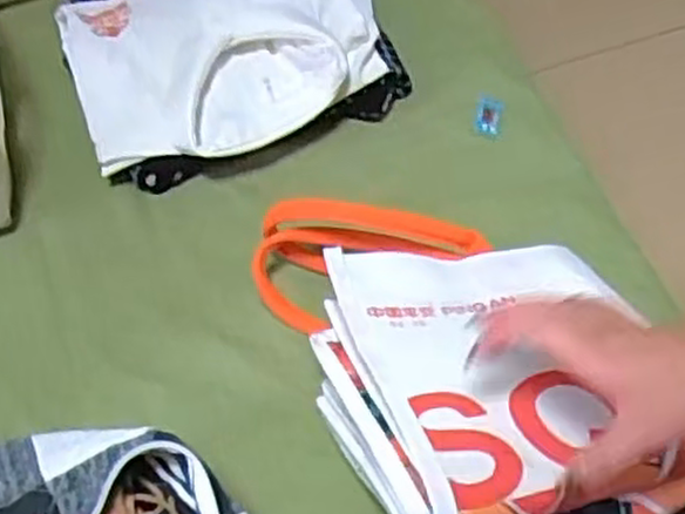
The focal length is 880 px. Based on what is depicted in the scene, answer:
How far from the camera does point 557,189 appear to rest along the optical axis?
0.810m

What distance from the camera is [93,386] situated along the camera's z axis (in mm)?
736

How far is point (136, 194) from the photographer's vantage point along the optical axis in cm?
81.3

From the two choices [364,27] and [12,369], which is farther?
[364,27]

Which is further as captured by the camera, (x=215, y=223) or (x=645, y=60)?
(x=645, y=60)

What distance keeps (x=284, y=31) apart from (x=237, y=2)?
0.266ft

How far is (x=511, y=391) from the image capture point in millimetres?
555

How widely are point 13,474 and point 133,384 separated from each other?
0.584 ft

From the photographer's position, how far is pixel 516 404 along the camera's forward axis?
1.787ft

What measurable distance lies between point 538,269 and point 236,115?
0.979 ft

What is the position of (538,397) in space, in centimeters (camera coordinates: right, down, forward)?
(12.2, 8.7, 54.4)

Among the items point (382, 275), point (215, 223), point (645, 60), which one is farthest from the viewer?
point (645, 60)

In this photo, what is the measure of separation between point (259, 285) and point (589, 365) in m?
0.350

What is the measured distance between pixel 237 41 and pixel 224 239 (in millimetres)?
189

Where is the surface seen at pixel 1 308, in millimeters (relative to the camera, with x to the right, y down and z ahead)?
(-289, 43, 755)

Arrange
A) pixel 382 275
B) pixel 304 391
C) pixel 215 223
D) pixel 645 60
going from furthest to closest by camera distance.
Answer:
1. pixel 645 60
2. pixel 215 223
3. pixel 304 391
4. pixel 382 275

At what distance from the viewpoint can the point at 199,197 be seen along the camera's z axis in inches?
31.81

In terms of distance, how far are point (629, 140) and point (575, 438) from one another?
1094 mm

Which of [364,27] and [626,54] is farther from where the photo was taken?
[626,54]

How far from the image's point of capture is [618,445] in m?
0.424

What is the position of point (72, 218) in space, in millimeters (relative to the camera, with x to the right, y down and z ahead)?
(-244, -34, 803)

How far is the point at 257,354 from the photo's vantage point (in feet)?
2.360

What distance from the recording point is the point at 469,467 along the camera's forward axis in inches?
19.56
